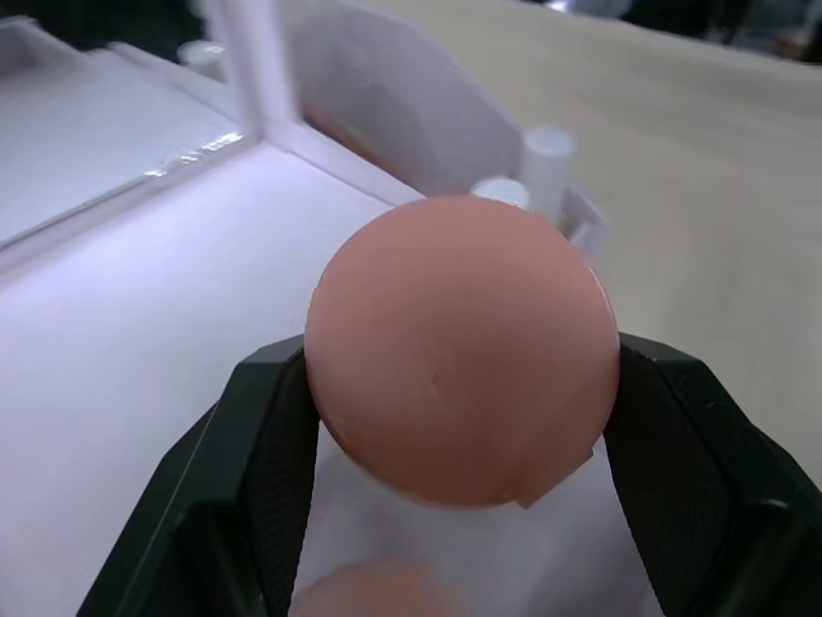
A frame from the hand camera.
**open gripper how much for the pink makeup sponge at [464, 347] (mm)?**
54 mm

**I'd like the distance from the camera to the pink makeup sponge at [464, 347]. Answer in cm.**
8 cm

